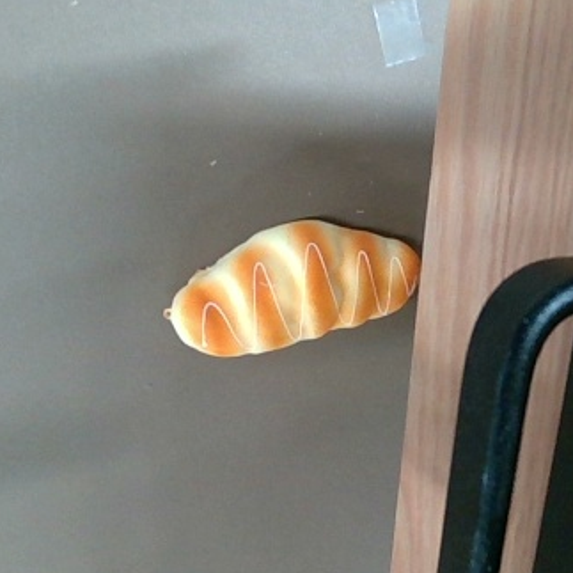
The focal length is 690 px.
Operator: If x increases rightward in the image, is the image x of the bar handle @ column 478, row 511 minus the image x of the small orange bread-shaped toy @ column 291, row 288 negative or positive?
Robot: positive
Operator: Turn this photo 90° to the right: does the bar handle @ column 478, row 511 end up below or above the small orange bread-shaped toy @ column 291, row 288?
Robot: below
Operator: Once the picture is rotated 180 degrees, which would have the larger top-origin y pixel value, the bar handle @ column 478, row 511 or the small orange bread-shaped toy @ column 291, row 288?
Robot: the small orange bread-shaped toy
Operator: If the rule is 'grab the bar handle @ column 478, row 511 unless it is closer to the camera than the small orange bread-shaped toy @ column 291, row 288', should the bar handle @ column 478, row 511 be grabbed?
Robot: no
